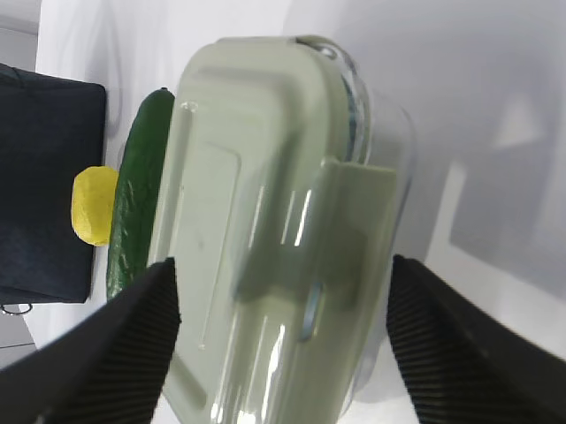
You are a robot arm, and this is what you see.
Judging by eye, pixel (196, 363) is 0.154 m from the camera.
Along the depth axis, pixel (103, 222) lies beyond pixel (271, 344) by 0.245 m.
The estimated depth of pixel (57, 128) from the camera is 0.423 m.
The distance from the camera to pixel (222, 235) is 0.144 m.
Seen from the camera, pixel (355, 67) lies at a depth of 0.182 m.
